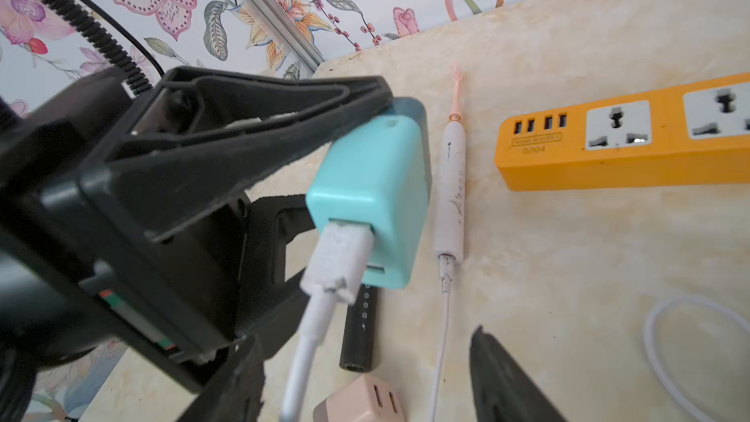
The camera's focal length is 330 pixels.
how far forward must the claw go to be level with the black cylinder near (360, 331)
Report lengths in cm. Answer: About 11.3 cm
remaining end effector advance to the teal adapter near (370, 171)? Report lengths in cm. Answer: About 1.5 cm
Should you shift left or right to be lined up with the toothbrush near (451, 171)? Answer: Right
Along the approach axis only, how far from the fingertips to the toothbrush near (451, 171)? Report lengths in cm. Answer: About 20.3 cm
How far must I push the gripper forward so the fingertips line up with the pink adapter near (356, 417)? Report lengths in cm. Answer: About 5.2 cm
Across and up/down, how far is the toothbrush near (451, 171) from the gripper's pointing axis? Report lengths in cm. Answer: 7.1 cm to the right, then 4.6 cm down
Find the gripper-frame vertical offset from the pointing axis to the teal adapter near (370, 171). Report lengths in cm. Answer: 4.8 cm up
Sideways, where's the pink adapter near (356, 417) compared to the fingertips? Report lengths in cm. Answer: 0.8 cm to the left
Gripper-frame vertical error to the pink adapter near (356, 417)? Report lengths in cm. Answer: 12.2 cm down
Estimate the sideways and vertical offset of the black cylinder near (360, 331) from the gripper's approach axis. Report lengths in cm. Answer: 0.8 cm to the left, then 12.9 cm down
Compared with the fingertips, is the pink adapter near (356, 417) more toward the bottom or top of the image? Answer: Bottom
